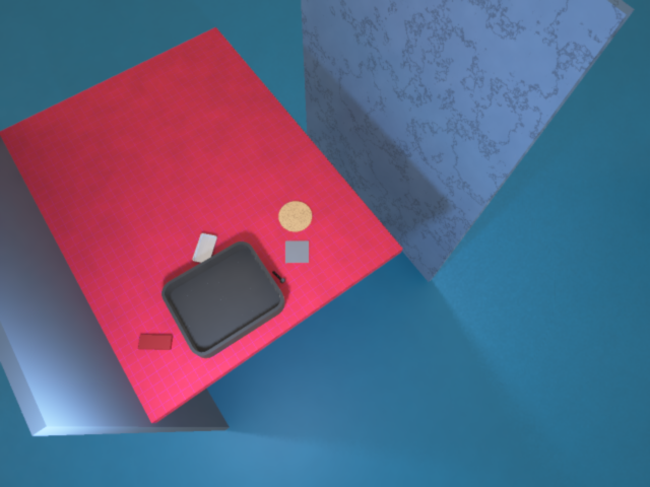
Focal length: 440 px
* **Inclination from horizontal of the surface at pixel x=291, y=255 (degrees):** 0
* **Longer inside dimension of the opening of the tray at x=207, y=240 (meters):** 0.07
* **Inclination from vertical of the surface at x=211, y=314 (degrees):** 90
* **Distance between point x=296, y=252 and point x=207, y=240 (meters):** 0.23
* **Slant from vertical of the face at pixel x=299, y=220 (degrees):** 90
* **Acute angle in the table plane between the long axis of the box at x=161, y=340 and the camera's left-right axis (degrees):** 1
